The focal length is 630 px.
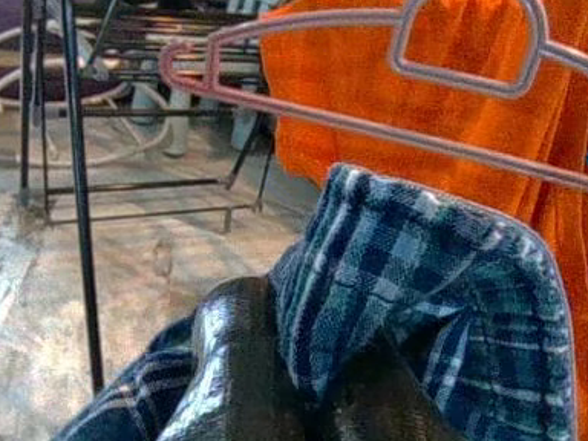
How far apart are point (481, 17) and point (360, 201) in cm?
39.1

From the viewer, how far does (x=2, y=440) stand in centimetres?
87.4

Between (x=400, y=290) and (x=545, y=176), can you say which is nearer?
(x=400, y=290)

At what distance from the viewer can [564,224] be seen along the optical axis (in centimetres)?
45.3

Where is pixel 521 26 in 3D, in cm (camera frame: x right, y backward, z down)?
(14.1, -41.2, -12.0)

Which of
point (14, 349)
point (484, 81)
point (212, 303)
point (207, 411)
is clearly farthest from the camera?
point (14, 349)

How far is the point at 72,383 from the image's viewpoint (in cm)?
99.6

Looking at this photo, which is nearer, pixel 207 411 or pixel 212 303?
pixel 207 411

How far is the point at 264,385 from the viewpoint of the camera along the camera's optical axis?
0.219ft

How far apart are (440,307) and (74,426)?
6.1cm

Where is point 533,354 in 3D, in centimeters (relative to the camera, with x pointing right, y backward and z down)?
(3.3, -8.8, 1.9)

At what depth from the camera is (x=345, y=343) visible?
0.236 feet

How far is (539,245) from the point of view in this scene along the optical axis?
80 millimetres

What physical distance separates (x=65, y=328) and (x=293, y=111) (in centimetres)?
80.9

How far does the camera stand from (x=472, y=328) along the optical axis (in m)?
0.09

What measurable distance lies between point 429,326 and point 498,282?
1.2cm

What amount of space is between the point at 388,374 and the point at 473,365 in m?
0.03

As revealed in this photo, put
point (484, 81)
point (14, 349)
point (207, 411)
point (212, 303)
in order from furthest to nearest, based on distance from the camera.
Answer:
point (14, 349) > point (484, 81) > point (212, 303) > point (207, 411)

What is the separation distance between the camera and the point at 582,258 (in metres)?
0.46

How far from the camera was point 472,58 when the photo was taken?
1.416 feet

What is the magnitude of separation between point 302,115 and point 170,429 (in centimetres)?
42.7

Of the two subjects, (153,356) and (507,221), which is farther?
(153,356)

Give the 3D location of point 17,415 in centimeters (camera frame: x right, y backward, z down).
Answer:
(-43.1, -91.7, 30.4)
